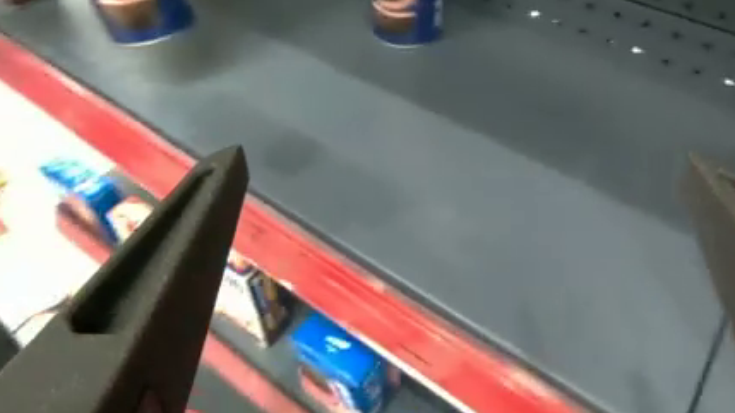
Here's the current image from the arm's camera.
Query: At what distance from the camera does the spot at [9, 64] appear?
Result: 20.0 in
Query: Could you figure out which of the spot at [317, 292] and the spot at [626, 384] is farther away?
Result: the spot at [317, 292]
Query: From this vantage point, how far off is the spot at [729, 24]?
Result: 15.2 in
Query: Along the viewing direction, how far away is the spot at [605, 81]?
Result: 16.1 in
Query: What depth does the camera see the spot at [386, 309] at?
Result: 12.7 in
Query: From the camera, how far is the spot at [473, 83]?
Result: 16.6 in
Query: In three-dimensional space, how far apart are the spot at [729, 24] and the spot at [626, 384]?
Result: 11.5 in
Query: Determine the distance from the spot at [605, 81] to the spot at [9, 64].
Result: 19.6 in
